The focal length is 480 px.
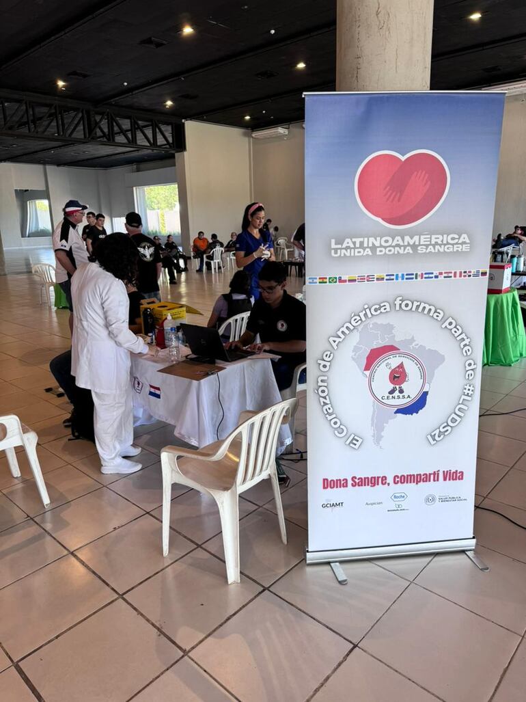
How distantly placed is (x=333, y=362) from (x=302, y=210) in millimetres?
13364

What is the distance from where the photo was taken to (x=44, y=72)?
8.70 m

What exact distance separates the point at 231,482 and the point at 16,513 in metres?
1.30

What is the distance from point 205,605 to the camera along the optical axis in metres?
1.89

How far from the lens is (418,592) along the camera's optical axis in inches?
75.8

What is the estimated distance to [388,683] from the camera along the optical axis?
5.09 ft

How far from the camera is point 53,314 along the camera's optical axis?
787 centimetres

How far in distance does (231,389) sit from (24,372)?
319cm

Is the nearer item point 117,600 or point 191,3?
point 117,600

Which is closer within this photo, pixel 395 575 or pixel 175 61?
pixel 395 575

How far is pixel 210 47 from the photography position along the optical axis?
7742 mm

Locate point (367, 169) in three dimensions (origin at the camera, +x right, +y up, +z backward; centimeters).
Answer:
(38, 65, -174)

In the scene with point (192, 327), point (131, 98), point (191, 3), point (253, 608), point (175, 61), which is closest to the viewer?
point (253, 608)

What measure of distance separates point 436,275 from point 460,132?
1.67 feet

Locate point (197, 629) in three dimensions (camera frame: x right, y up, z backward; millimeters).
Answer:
(-241, -1019, -1771)

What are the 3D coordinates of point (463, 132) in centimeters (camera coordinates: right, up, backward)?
(72, 78, -174)

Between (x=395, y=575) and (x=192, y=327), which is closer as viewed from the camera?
(x=395, y=575)

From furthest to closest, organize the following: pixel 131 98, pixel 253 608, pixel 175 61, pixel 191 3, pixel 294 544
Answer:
pixel 131 98, pixel 175 61, pixel 191 3, pixel 294 544, pixel 253 608

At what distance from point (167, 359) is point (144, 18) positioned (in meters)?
5.87

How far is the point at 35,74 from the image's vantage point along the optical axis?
28.9 feet

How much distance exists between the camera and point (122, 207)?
22.7 m

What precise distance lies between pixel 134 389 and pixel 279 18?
6163mm

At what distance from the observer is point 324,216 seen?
1754 mm
